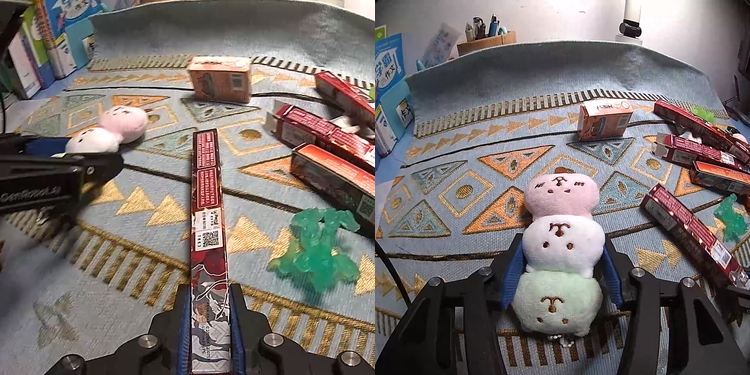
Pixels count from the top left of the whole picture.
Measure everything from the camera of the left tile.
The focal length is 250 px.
[request] i need the depth for the long red box at (208, 200)
A) 273 mm
B) 76 mm
C) 144 mm
D) 518 mm
[reply] C)
[request] i need the depth for point (348, 190)
A) 391 mm
B) 131 mm
C) 226 mm
[reply] B)
[request] i need the depth for the orange carton at (221, 77)
A) 221 mm
B) 144 mm
C) 340 mm
D) 523 mm
[reply] A)
[request] i need the depth for point (71, 358)
A) 28 mm
B) 60 mm
C) 132 mm
D) 13 mm
[reply] B)
[request] i need the depth for point (228, 315)
A) 200 mm
B) 96 mm
[reply] B)
[request] i need the depth for point (36, 337)
A) 69 mm
B) 117 mm
[reply] B)
[request] Give an estimate of the distance between point (36, 337) and the orange carton at (221, 77).
A) 255 mm
B) 1296 mm
C) 439 mm
D) 754 mm
[reply] A)
